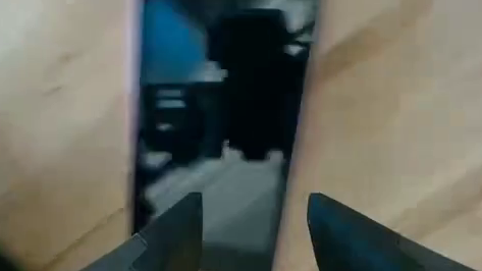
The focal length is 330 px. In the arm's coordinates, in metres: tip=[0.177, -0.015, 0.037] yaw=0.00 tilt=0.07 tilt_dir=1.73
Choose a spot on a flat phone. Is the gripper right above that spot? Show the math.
Flat phone: at (221, 116)
Where the gripper would land: (246, 159)
Error right in the picture ≈ -0.012 m
Error up in the picture ≈ 0.021 m
Picture right, in the arm's axes = (cos(yaw), sin(yaw)) = (cos(0.00), sin(0.00)) = (1.000, 0.000)
Picture up, in the arm's axes = (-sin(yaw), cos(yaw)) = (0.000, 1.000)
Move = error right · picture right + error up · picture up = -0.012 · (1.000, 0.000) + 0.021 · (0.000, 1.000) = (-0.012, 0.021) m
New position = tip + move = (0.177, -0.015) + (-0.012, 0.021) = (0.165, 0.006) m
Length of the move = √((-0.012)² + 0.021²) = 0.024 m
Lined up (within 0.02 m)? 0.024 ≥ 0.02, so no
